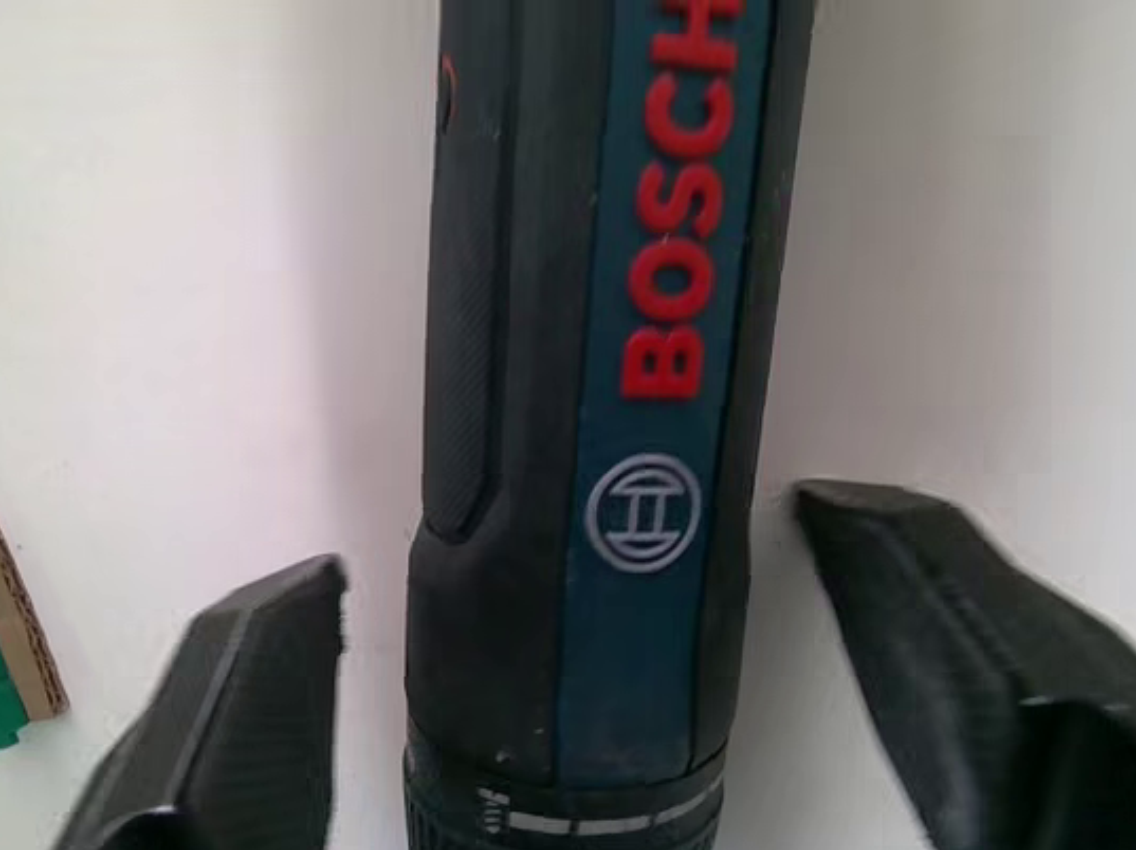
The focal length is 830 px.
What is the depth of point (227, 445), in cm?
12.6
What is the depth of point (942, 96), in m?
0.086
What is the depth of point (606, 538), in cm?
7.8
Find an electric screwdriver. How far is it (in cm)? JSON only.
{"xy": [616, 136], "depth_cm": 6.7}
